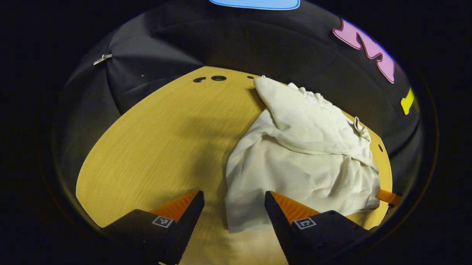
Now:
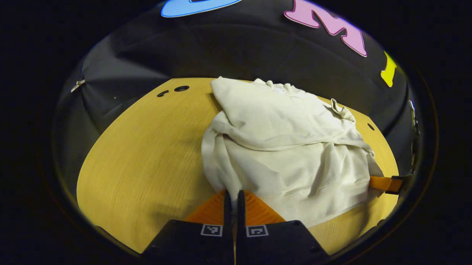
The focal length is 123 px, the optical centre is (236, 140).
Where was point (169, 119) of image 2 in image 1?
[210, 107]
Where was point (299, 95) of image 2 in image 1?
[328, 107]
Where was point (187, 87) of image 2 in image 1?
[224, 78]
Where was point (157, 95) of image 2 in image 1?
[193, 81]
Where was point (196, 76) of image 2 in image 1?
[232, 68]
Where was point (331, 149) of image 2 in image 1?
[349, 161]
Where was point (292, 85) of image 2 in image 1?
[321, 96]
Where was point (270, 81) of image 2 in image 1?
[303, 87]
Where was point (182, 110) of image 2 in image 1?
[223, 101]
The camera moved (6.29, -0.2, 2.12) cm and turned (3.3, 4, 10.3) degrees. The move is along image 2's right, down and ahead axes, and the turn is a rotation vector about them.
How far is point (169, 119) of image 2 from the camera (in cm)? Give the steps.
In image 1: (210, 107)
Lens distortion: too large to triangulate
Depth by eye ≈ 24.7 cm
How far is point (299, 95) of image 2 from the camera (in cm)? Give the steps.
In image 1: (328, 107)
Lens distortion: too large to triangulate
Depth by eye ≈ 33.9 cm
